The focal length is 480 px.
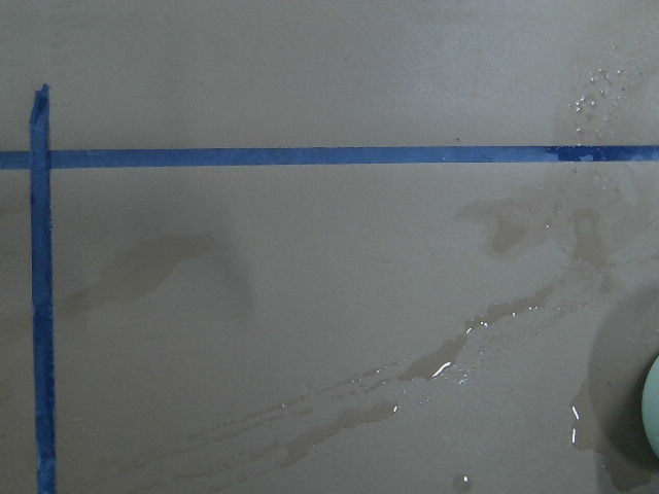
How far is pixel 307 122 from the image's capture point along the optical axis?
0.28m

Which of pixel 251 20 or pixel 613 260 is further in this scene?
pixel 613 260

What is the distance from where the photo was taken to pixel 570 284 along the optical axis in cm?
30.0

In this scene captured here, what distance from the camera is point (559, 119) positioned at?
0.30 metres

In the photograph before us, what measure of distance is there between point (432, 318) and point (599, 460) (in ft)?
0.46

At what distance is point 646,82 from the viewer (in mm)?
314

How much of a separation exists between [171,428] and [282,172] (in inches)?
6.13

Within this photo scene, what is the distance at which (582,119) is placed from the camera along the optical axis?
1.005ft

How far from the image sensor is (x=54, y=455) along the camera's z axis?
0.25 meters

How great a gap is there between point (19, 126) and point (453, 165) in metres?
0.25

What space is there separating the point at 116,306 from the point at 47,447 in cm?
8.2

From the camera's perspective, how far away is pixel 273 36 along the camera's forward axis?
28.0cm

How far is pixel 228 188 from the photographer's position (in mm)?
273

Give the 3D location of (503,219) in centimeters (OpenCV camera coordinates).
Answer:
(10.7, -1.9, 29.6)

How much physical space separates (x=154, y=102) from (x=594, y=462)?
0.34 m

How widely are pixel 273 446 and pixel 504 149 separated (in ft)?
0.74

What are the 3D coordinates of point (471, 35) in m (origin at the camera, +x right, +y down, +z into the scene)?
(0.088, -0.134, 0.298)

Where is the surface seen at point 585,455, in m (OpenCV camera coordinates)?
(0.159, 0.128, 0.297)

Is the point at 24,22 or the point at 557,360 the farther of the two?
the point at 557,360

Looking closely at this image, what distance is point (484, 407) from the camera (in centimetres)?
28.9
